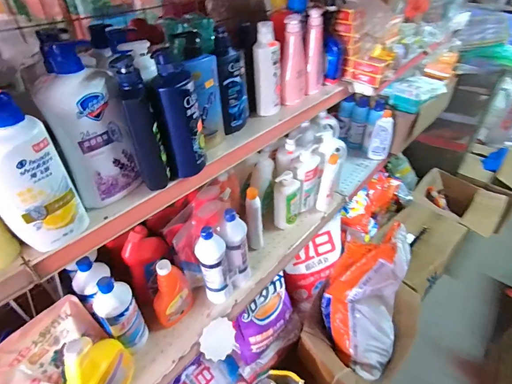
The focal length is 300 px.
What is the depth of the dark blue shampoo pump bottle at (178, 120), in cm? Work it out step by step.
Edges: (162, 47), (192, 176)
Real span ≈ 23.4 cm
Span in the image = √((192 - 162)² + (176 - 47)²) = 132 px
Distance = focal length · real span / span in the image = 300 · 23.4 / 132 = 53.2 cm
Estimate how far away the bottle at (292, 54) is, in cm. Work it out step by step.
Edges: (293, 13), (293, 105)
Real span ≈ 23.4 cm
Span in the image = 105 - 13 = 92 px
Distance = focal length · real span / span in the image = 300 · 23.4 / 92 = 76.3 cm
